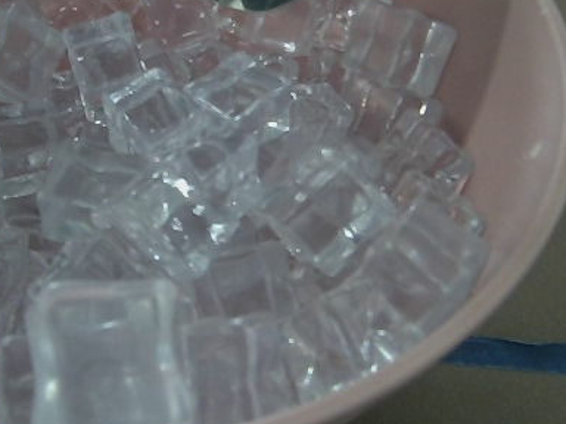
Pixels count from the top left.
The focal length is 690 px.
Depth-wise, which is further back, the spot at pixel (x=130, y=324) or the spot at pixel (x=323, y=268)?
the spot at pixel (x=323, y=268)
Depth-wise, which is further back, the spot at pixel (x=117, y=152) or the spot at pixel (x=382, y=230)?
the spot at pixel (x=117, y=152)
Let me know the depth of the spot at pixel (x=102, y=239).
17.0cm
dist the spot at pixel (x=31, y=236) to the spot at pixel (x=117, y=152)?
3.3cm
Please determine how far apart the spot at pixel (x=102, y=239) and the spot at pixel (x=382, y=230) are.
6.9cm
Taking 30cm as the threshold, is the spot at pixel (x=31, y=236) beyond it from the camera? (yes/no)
no
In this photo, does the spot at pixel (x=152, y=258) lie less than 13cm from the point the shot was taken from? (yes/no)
no
